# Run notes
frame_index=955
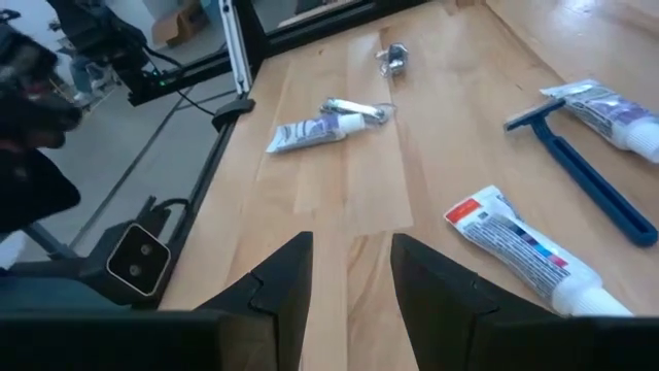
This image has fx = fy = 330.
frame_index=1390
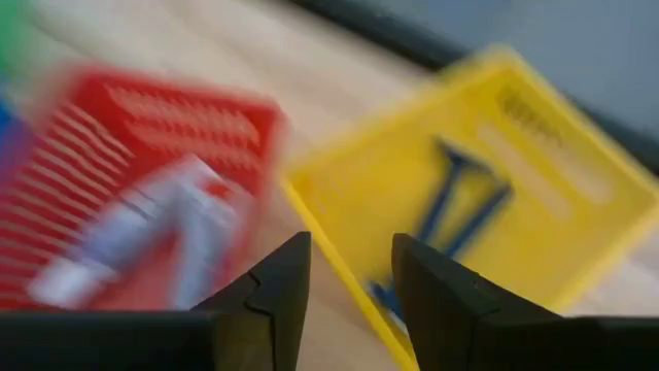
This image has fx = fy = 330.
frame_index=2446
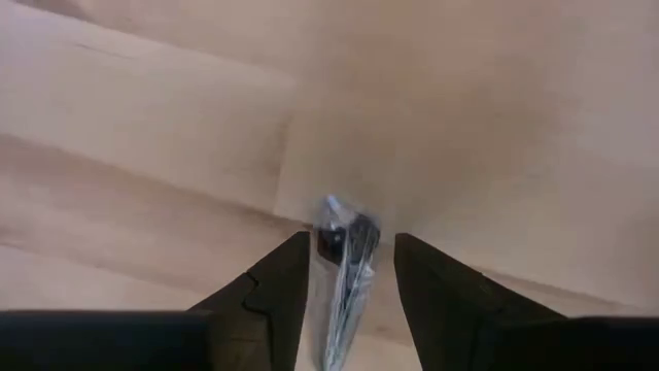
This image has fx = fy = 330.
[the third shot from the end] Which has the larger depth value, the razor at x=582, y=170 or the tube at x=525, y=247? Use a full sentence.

As for the razor at x=582, y=170 and the tube at x=525, y=247, the farther away is the razor.

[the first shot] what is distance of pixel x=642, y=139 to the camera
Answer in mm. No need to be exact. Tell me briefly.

Pixel x=642, y=139 is at a depth of 187 millimetres.

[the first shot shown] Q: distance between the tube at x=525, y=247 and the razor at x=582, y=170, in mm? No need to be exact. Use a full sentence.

The vector from the tube at x=525, y=247 to the razor at x=582, y=170 has a length of 76 millimetres.

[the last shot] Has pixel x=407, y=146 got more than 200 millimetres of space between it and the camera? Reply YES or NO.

NO

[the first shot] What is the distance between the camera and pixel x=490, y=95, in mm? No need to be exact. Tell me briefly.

Measured from the camera, pixel x=490, y=95 is 288 millimetres away.

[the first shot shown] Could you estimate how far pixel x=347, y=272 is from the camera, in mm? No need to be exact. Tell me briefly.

Pixel x=347, y=272 appears at a camera distance of 213 millimetres.

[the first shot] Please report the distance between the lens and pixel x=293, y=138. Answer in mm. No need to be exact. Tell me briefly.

Pixel x=293, y=138 is at a depth of 323 millimetres.

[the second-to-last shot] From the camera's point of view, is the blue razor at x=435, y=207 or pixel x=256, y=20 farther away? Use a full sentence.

Of pixel x=256, y=20 and the blue razor at x=435, y=207, the camera is farther from pixel x=256, y=20.

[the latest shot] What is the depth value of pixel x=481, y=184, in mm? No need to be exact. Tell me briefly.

The distance between the lens and pixel x=481, y=184 is 105 millimetres.

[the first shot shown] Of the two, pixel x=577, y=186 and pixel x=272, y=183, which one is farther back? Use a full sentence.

Checking pixel x=577, y=186 against pixel x=272, y=183, the farther from the camera turns out to be pixel x=272, y=183.

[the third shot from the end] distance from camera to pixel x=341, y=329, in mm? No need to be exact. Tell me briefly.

In camera coordinates, pixel x=341, y=329 has a depth of 188 millimetres.

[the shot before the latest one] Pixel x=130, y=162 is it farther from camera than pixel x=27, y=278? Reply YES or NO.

YES

